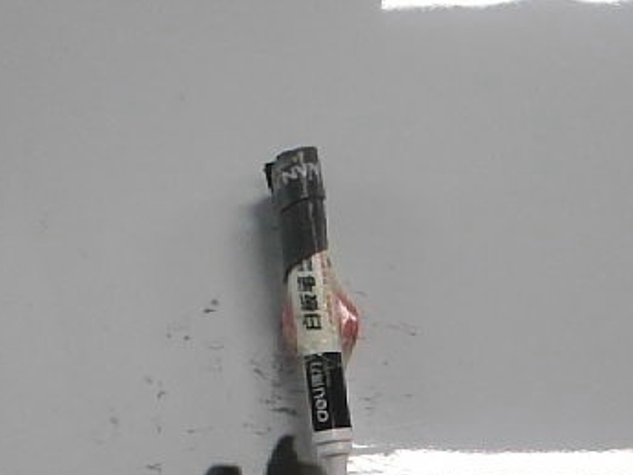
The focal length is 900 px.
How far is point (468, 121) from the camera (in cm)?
36.8
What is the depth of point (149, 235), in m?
0.359
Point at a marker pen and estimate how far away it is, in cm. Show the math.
Location: (318, 310)
Edges: (284, 325), (357, 316)
Apparent size = sqrt((357 - 284)^2 + (325 - 316)^2) = 74 px
Real size ≈ 2.9 cm
Distance = focal length * real size / apparent size = 900 * 2.9 / 74 = 35.3 cm
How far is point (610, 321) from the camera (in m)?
0.352
